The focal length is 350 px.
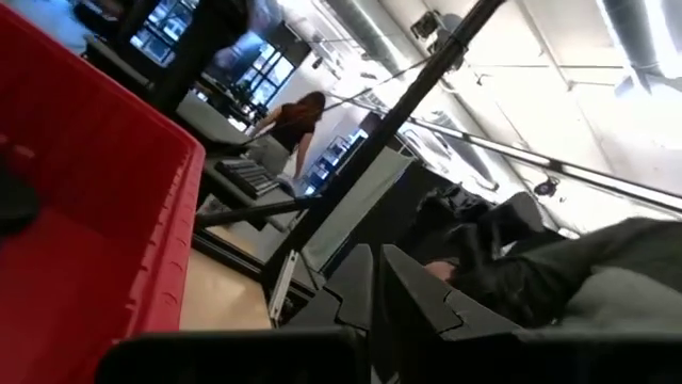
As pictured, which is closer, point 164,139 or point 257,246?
point 164,139

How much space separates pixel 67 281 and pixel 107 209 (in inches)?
5.70

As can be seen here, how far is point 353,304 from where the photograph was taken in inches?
2.65

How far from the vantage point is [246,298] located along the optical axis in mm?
736

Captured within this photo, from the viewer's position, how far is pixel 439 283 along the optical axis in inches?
3.02

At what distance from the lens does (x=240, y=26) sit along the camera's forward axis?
56.5 centimetres

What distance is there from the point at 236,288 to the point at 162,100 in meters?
0.398

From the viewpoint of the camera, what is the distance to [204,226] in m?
0.740

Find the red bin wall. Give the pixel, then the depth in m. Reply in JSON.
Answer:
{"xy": [107, 213], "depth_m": 0.524}

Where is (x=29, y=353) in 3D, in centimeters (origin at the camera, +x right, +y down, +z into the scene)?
(-28.5, 14.3, 31.0)

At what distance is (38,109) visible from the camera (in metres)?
0.477

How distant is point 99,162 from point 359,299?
0.576m

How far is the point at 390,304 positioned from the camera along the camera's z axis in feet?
0.304

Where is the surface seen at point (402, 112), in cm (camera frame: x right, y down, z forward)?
(12.8, -18.2, 75.6)

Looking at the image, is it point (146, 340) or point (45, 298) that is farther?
point (45, 298)

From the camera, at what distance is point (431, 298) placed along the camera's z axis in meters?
0.071

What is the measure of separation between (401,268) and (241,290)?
2.383 feet

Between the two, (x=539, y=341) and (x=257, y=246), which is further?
(x=257, y=246)
